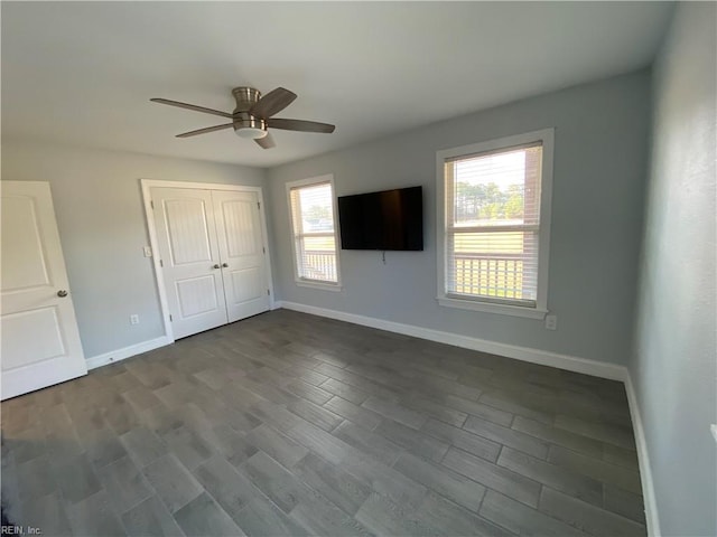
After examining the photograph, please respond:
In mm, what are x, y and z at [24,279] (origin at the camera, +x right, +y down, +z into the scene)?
(-3182, 101, 2766)

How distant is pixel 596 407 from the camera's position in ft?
6.88

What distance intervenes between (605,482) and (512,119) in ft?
8.78

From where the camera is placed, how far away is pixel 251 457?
1849 millimetres

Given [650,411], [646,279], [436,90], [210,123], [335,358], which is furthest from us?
[335,358]

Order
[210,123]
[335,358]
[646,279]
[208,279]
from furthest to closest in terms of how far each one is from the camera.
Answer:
[208,279], [335,358], [210,123], [646,279]

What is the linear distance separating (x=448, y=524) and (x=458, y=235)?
2.38 metres

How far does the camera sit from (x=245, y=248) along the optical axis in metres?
4.65

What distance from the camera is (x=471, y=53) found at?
1.76 meters

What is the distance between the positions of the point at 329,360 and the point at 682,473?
254 cm

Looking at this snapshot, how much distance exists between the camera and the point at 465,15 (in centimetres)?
143

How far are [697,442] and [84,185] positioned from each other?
4.82 m

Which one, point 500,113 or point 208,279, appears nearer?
point 500,113

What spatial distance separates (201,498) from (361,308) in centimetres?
275

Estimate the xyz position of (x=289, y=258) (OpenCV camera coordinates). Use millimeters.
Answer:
(-1166, -161, 4918)

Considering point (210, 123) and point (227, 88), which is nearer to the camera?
point (227, 88)

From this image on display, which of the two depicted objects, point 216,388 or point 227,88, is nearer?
point 227,88

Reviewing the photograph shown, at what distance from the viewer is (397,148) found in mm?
3332

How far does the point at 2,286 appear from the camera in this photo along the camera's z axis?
8.76 ft

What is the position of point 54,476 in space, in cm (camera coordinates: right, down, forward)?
(-187, 128, 179)

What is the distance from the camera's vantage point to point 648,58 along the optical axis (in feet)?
6.24

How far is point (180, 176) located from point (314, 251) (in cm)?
205

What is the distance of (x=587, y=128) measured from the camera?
7.49 feet
